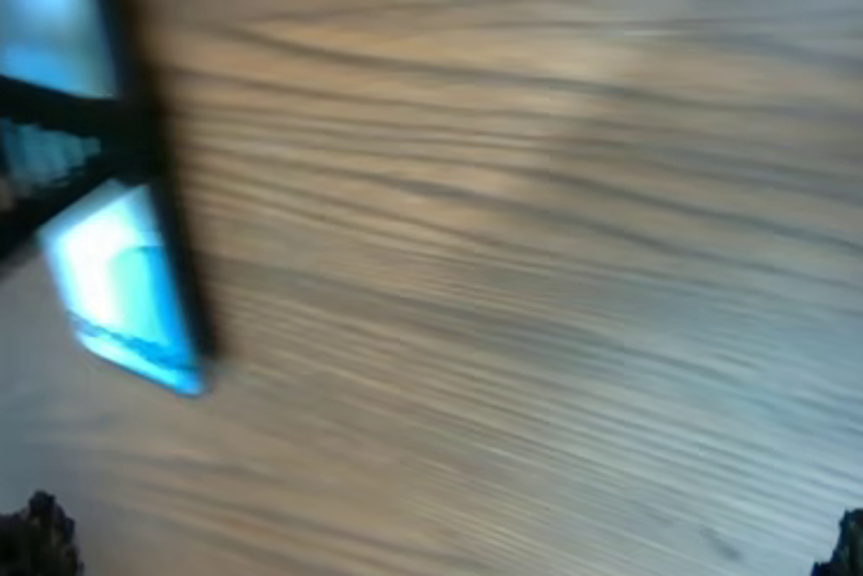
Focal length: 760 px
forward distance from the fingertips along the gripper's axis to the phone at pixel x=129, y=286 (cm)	15.3
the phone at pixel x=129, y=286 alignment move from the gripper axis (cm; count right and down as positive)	[-11.3, 3.9]
